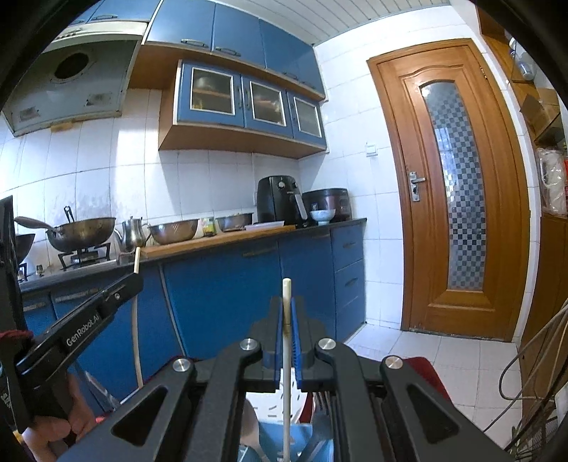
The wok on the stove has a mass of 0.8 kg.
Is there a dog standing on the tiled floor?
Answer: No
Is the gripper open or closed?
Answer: Nearly closed, around a thin stick
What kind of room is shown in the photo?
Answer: It is a kitchen with white tiled walls.
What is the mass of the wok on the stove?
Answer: The wok has a mass of 0.8 kg.
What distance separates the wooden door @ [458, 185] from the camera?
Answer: The camera is 925 mm from the wooden door @ [458, 185].
